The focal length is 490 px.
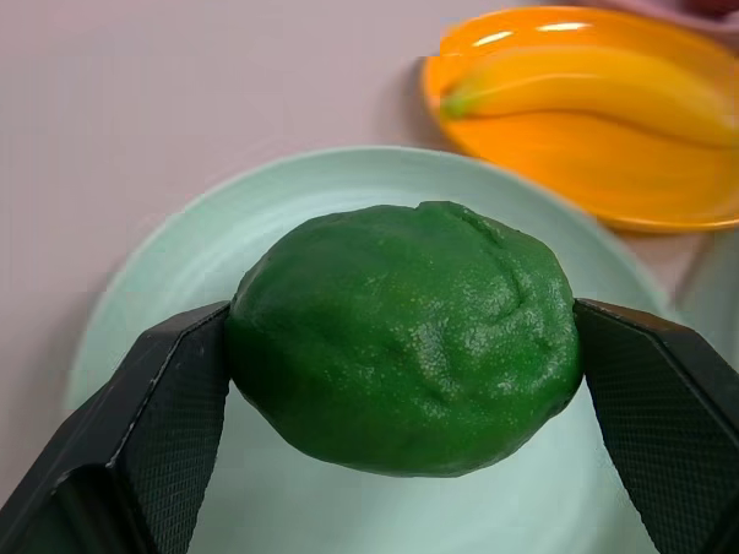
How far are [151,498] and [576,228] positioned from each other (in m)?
0.17

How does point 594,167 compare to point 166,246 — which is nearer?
point 166,246

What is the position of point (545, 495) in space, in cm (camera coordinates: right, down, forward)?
(5.2, 6.5, 14.2)

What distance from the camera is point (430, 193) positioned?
0.21m

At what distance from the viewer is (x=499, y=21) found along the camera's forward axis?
0.30 metres

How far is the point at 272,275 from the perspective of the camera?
0.09 meters

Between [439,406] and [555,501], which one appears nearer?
[439,406]

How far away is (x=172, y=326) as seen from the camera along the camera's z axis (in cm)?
8.4

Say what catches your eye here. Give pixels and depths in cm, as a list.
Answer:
- green fruit (403, 335): 7.6 cm
- mint plate (153, 272): 17.2 cm

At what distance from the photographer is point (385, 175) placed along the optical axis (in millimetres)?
215

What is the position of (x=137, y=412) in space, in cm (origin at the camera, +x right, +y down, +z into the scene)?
(-3.0, 1.8, 6.2)

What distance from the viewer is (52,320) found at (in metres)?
0.17

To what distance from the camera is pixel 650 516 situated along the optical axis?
75mm

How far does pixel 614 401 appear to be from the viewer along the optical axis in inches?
3.38

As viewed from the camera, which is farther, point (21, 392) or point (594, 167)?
point (594, 167)

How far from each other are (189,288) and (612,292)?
15.5 cm

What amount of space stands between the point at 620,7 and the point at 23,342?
38.3 centimetres

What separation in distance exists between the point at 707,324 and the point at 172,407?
0.20 m
